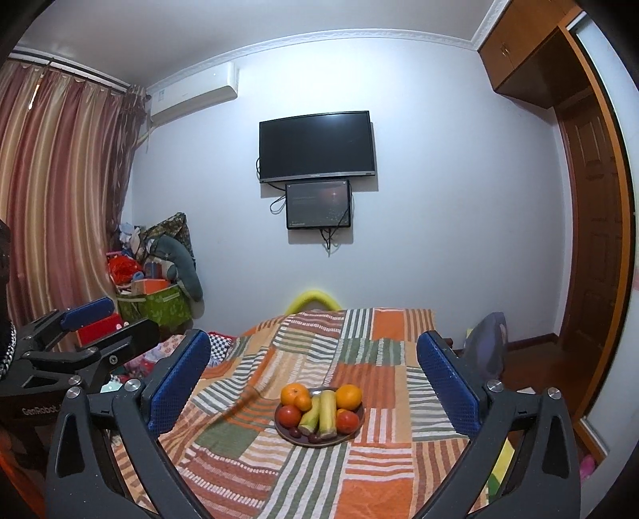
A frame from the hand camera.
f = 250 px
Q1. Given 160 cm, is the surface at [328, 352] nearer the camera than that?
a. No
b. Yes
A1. b

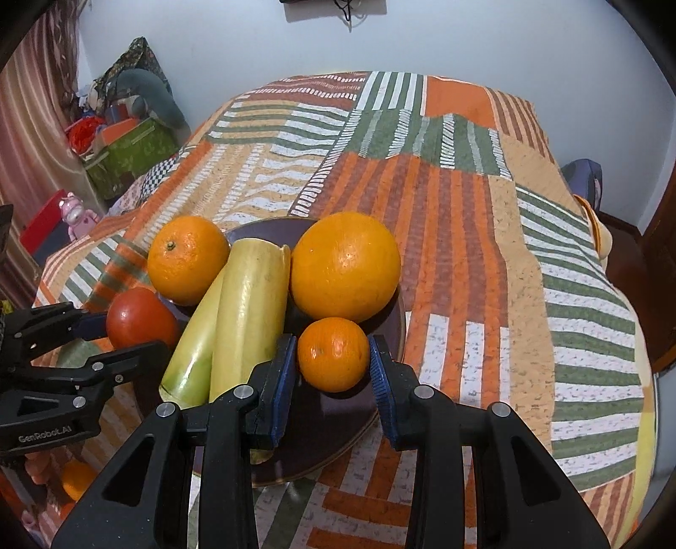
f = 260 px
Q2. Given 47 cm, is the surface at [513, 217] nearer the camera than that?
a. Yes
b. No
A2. a

